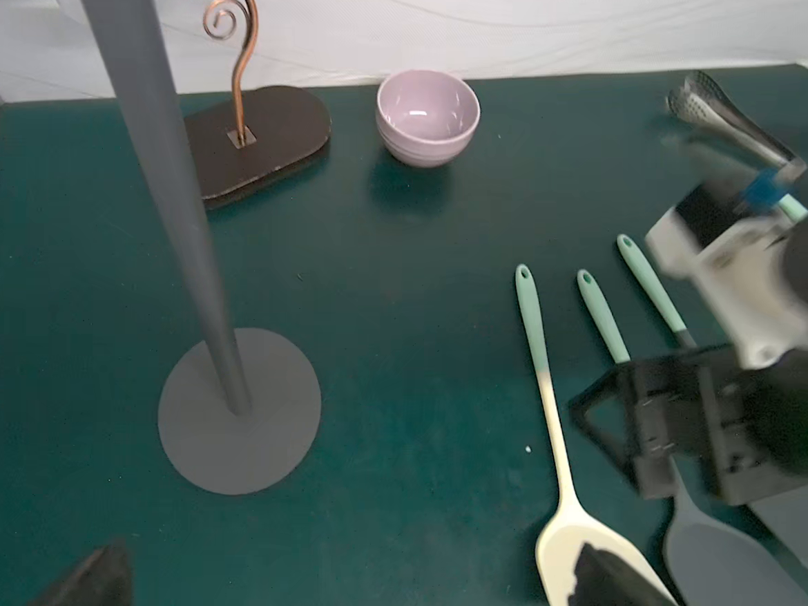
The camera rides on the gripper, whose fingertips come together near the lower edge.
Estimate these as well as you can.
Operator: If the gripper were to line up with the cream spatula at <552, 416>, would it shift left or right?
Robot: right
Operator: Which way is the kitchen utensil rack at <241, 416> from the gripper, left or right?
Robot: left
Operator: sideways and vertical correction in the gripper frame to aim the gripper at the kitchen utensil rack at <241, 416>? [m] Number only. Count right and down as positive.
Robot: (-0.093, 0.166)
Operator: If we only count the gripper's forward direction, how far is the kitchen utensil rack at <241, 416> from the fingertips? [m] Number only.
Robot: 0.258
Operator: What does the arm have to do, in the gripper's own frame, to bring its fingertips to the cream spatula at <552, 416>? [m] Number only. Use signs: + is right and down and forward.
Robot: (0.181, 0.175, 0.268)
